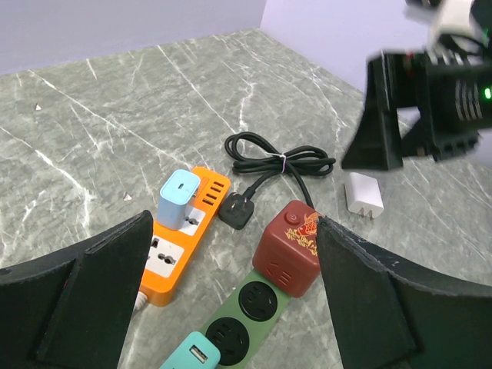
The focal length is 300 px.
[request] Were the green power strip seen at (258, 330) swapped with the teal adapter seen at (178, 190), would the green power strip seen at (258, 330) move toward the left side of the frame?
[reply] Yes.
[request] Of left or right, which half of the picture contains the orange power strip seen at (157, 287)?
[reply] Left.
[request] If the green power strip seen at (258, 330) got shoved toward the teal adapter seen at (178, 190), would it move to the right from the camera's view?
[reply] No.
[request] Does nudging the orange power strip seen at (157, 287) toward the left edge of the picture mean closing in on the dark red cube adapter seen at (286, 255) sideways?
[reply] No.
